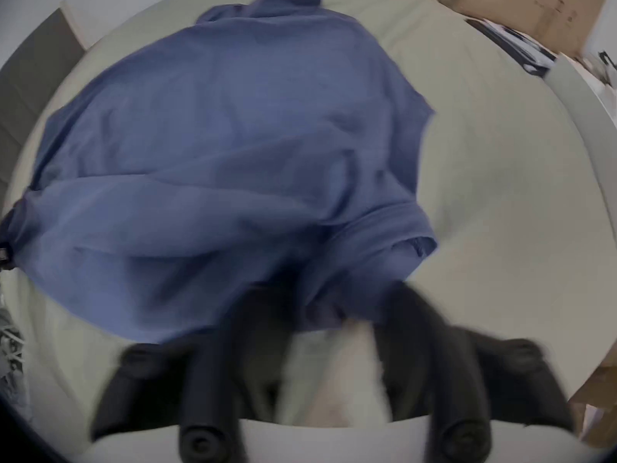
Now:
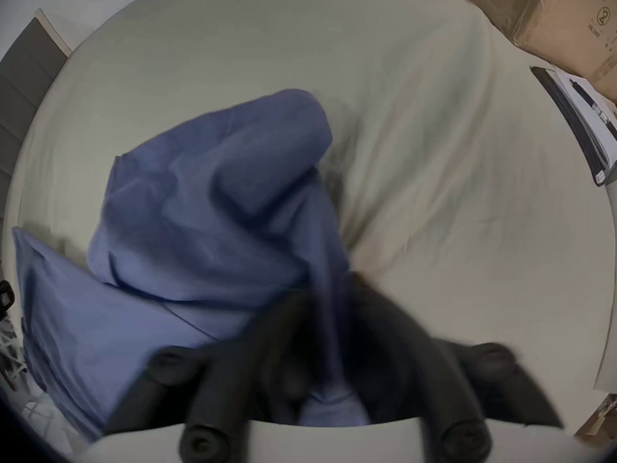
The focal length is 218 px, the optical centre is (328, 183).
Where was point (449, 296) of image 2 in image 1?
[411, 71]
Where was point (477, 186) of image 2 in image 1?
[417, 43]
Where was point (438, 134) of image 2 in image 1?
[392, 27]
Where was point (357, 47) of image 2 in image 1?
[348, 4]
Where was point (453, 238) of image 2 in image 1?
[406, 54]
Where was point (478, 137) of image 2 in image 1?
[417, 31]
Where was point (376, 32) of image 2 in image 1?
out of view
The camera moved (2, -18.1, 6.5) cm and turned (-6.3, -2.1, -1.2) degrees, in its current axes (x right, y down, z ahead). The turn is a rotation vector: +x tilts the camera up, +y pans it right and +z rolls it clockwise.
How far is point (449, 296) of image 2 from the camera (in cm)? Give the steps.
Match in image 1: (411, 71)
Lens distortion: too large to triangulate
Depth by eye ≈ 9.6 cm
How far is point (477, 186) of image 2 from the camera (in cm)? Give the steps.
Match in image 1: (417, 43)
Lens distortion: too large to triangulate
Depth by eye ≈ 11.6 cm
